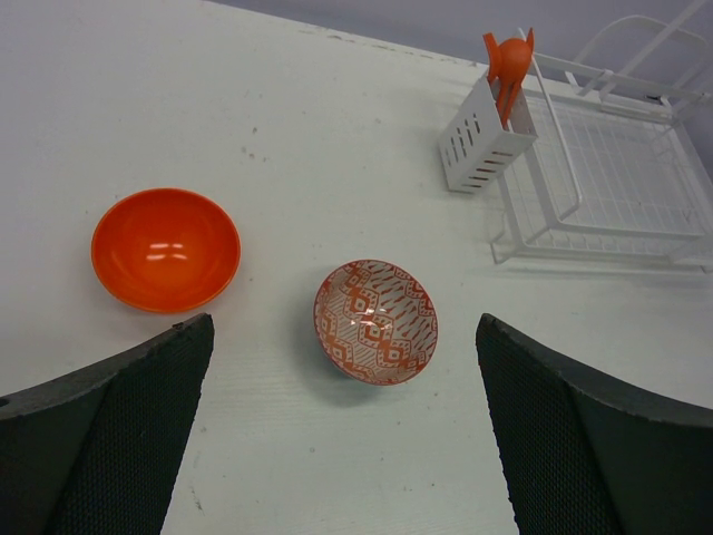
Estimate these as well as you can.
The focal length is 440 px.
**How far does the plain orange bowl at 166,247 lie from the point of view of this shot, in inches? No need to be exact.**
The plain orange bowl at 166,247 sits about 15 inches away.

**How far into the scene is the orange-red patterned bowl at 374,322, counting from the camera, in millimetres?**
The orange-red patterned bowl at 374,322 sits about 433 millimetres away.

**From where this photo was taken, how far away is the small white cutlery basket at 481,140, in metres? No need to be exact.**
It's 0.49 metres away.

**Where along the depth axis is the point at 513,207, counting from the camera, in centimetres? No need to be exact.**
I'd estimate 52 centimetres.

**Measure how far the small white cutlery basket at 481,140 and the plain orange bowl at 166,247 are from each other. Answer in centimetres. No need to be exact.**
35 centimetres or so.

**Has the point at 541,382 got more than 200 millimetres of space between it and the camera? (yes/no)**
no

